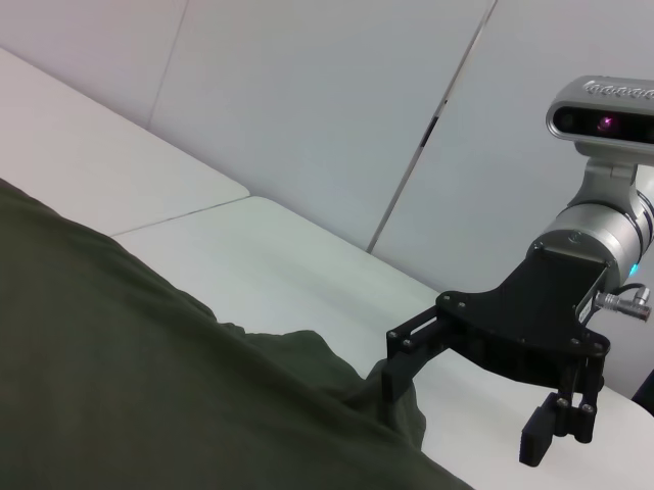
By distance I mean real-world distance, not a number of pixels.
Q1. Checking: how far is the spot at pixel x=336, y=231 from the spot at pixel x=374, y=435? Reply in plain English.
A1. About 41.0 cm.

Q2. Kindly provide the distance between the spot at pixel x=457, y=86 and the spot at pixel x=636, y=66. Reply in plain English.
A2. I get 18.9 cm.

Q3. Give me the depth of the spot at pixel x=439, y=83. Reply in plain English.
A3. Roughly 74.4 cm.

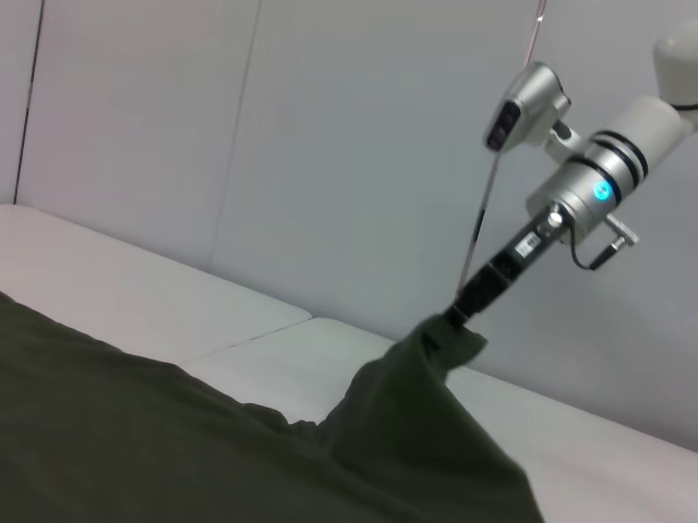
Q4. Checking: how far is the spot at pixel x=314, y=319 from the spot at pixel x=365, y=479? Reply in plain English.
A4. About 39.7 cm.

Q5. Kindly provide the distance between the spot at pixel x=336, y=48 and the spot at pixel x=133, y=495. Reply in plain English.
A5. I get 61.8 cm.

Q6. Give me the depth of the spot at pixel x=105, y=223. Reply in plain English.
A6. Roughly 102.3 cm.

